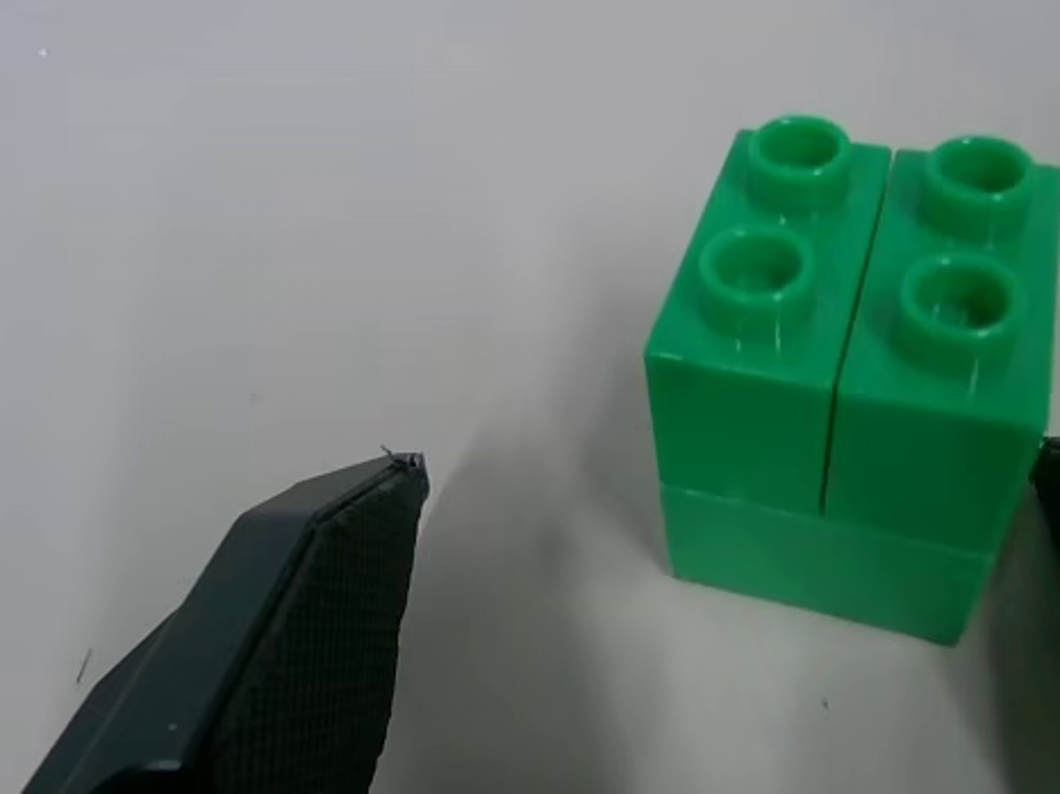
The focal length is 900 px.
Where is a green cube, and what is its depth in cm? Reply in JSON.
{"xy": [744, 351], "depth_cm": 7.8}
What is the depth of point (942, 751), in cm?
8.9
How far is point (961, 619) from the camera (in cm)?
9.2
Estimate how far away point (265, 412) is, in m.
0.126
